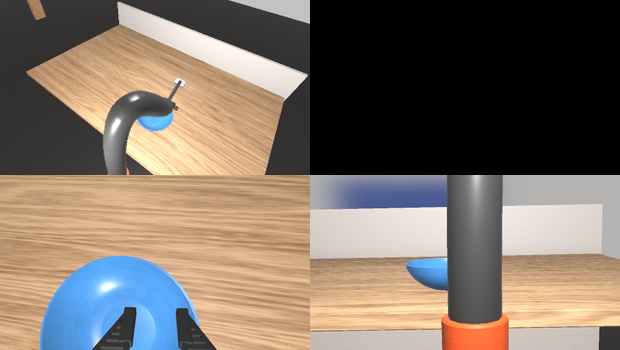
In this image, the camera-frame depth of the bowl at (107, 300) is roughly 277 millimeters.
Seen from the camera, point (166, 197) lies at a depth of 298 millimeters.
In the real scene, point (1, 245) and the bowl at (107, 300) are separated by 224 millimeters, point to point.
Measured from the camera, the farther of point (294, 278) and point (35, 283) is point (35, 283).
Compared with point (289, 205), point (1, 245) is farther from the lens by 61 millimeters.
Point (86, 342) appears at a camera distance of 266 millimeters.
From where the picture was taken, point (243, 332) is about 248 millimeters away.
